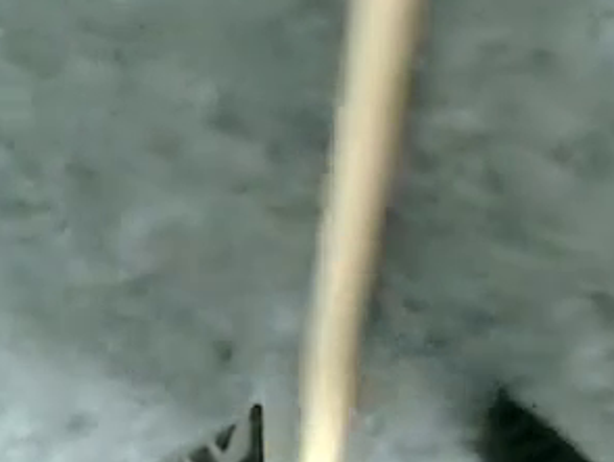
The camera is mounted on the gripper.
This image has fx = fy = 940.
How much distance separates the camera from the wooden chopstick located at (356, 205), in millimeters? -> 118 mm
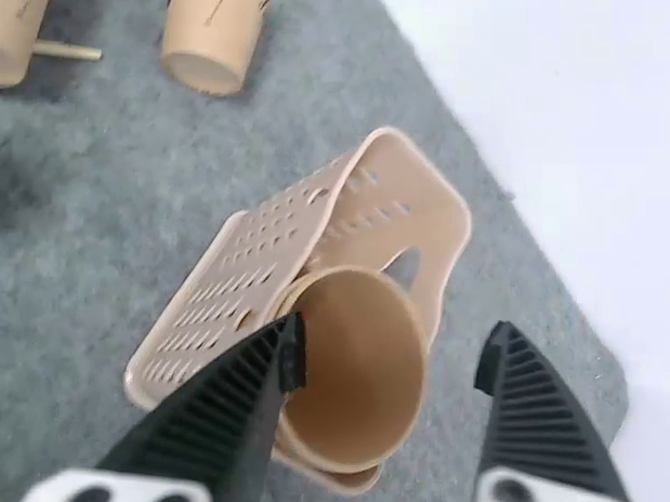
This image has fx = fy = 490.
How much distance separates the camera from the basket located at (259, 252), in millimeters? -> 245 mm
